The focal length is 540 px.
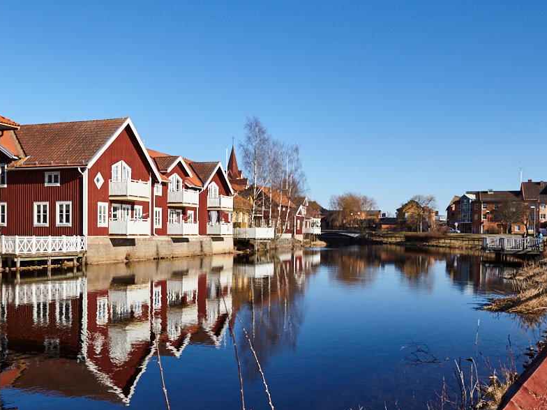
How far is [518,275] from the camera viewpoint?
29061 mm

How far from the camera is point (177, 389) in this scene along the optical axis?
28.1 ft

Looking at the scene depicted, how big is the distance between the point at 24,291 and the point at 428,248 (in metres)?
57.7

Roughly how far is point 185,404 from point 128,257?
93.5 ft

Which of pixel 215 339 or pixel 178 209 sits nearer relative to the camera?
pixel 215 339

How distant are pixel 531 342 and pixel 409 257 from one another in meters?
37.5

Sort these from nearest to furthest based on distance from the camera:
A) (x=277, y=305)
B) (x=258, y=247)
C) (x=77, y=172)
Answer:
(x=277, y=305) → (x=77, y=172) → (x=258, y=247)

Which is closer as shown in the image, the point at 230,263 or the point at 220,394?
the point at 220,394

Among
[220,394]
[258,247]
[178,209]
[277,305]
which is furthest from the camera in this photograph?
[258,247]

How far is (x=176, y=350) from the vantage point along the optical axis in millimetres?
11128

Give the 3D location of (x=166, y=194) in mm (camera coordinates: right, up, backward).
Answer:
(-8499, 788, -42198)

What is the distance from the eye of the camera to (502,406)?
176cm

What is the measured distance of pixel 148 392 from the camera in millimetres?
8301

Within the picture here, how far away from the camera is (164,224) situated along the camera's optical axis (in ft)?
137

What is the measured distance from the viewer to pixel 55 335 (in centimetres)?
1197

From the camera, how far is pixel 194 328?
1331cm

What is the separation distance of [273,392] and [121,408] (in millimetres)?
2419

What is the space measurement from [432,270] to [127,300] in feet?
74.7

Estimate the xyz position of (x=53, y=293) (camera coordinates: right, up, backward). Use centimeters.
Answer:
(-799, -320, -1901)

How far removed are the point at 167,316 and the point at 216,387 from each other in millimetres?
6381

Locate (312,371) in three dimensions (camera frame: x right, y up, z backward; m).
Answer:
(0.71, -3.09, -9.94)

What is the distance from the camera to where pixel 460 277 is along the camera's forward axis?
3006 centimetres

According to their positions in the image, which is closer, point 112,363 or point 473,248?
point 112,363
